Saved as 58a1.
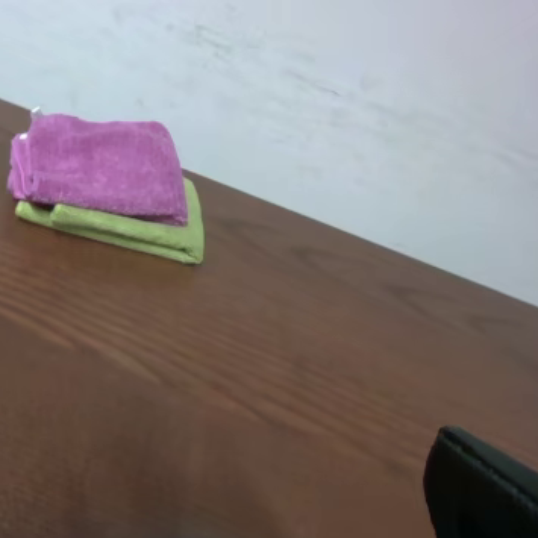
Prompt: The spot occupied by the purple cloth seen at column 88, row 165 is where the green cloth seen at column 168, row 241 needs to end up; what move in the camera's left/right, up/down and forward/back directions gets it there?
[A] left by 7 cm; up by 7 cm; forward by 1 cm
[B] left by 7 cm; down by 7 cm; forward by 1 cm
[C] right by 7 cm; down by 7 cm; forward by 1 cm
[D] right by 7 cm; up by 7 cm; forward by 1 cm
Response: A

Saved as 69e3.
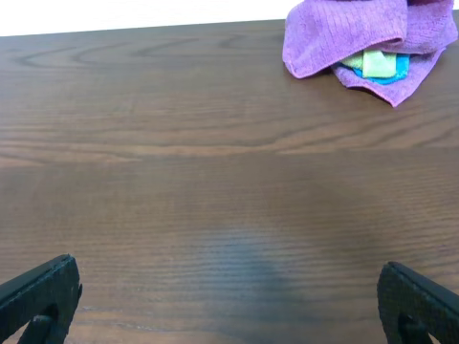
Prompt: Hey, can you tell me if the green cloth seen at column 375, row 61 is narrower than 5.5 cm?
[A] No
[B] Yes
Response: B

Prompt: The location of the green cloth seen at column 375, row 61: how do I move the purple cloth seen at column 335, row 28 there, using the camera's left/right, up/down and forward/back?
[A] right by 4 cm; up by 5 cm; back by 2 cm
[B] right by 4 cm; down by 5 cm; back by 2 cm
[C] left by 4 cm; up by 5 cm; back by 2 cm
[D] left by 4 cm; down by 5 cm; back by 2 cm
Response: B

